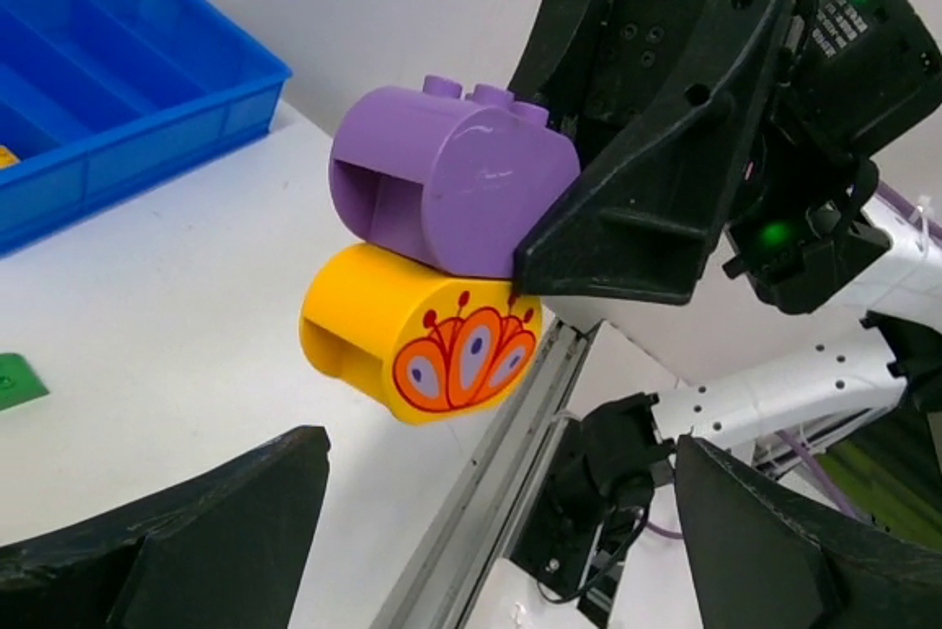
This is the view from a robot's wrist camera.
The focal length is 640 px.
> If the green square is towed to the left on screen, is it being pulled toward the purple lego at pixel (444, 180)?
No
> Ranking the objects by how close they appear to the image's bottom edge, closest first, does the green square rank above the purple lego at pixel (444, 180)?
Yes
> In a horizontally flipped copy of this photo, which side would the green square be on compared with the purple lego at pixel (444, 180), left or right?
Right
> Would a camera move just long enough to touch the purple lego at pixel (444, 180) be too short to touch the green square?
Yes
